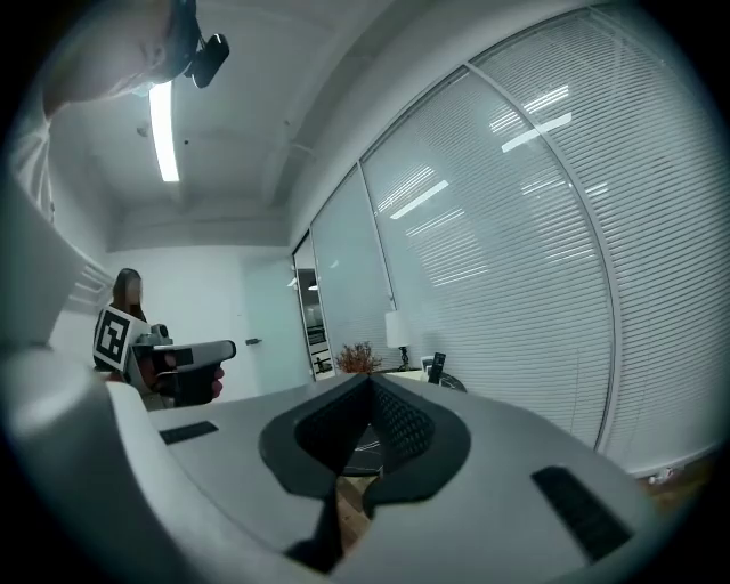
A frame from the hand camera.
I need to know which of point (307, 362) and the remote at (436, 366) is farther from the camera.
Point (307, 362).
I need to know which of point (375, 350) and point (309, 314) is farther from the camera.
Point (309, 314).
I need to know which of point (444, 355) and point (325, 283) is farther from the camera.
Point (325, 283).
